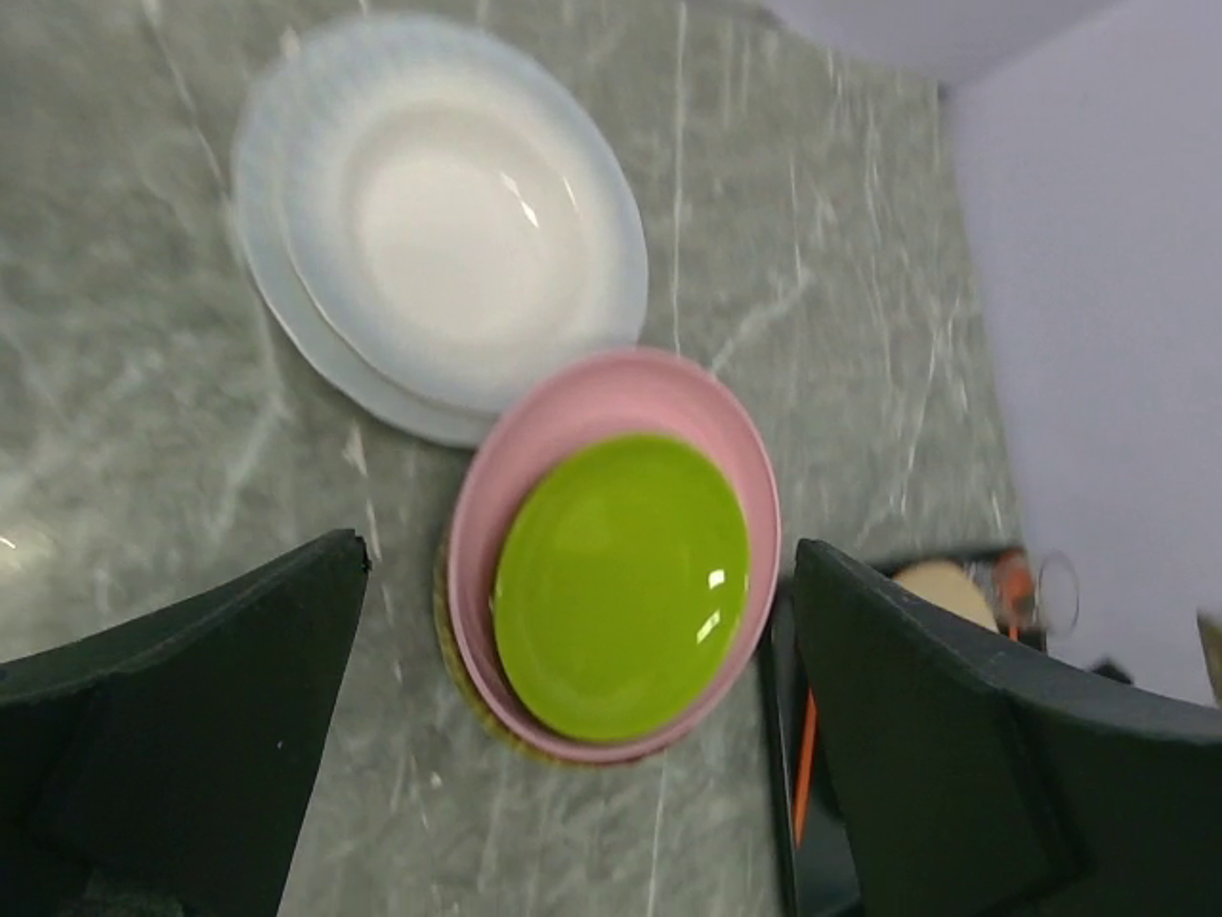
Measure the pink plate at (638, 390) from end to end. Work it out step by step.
Real size ≈ 19.8 cm
Edges: (614, 352), (614, 761)
Size in the image = 761 - 352 = 409 px
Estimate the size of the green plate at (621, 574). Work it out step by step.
Real size ≈ 14.9 cm
Edges: (583, 737), (659, 435)
Size in the image = √((659 - 583)² + (737 - 435)²) = 311 px
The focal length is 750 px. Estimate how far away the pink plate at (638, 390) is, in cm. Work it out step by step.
Distance from the camera = focal length × real size / size in the image = 750 × 19.8 / 409 = 36.3 cm
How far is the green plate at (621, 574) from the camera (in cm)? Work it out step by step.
Distance from the camera = focal length × real size / size in the image = 750 × 14.9 / 311 = 35.9 cm
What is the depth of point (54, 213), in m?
0.296
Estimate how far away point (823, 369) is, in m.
0.560
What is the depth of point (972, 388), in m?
0.679
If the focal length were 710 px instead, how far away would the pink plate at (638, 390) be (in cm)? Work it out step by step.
Distance from the camera = focal length × real size / size in the image = 710 × 19.8 / 409 = 34.4 cm
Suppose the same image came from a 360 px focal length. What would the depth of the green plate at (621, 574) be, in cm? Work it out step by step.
Distance from the camera = focal length × real size / size in the image = 360 × 14.9 / 311 = 17.2 cm
